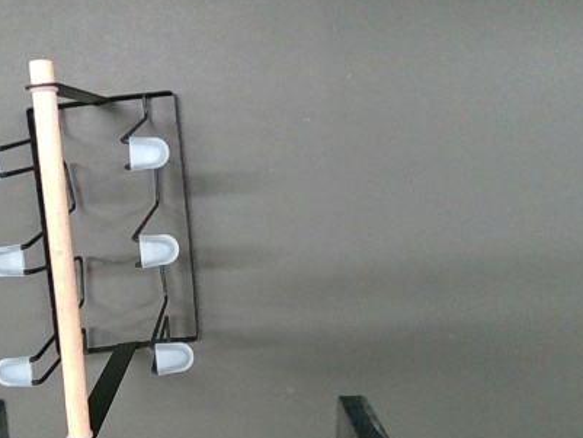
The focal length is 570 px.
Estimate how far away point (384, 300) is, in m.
0.520
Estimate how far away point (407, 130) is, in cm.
50.0
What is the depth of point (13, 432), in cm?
54.4
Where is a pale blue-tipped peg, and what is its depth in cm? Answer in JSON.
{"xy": [157, 248], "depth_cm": 36.3}
